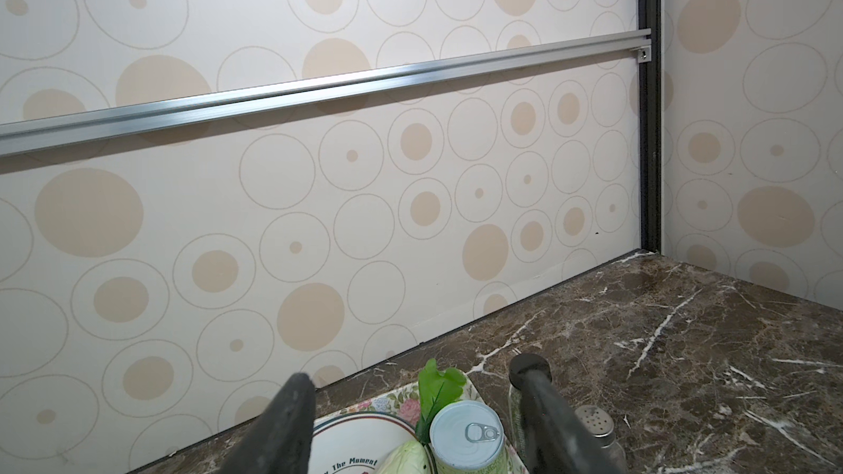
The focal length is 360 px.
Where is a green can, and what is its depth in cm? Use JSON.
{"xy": [466, 430], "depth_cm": 36.5}
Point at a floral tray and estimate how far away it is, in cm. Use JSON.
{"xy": [399, 401], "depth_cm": 48.9}
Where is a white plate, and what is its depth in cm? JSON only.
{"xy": [353, 438], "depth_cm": 43.3}
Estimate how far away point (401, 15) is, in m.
0.555
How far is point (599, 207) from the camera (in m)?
0.785
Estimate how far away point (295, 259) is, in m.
0.551
